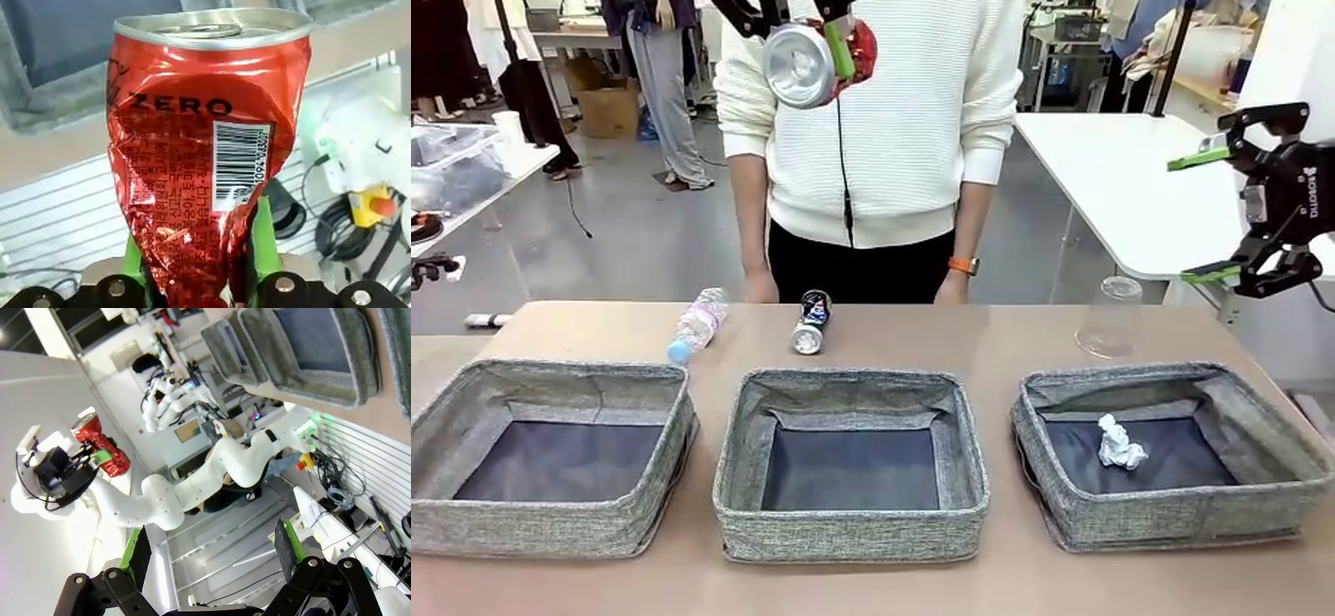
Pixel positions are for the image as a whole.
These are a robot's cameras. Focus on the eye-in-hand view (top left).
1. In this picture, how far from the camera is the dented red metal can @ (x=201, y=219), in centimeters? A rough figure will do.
approximately 12 cm
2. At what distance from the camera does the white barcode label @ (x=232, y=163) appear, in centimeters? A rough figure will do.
approximately 11 cm
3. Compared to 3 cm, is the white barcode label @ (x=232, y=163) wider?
no
